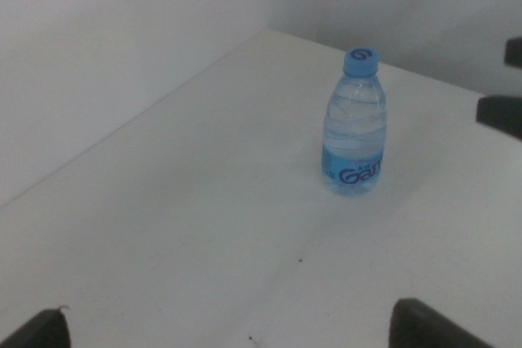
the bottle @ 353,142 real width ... 5.8 centimetres.
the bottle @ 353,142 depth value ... 52.4 centimetres.
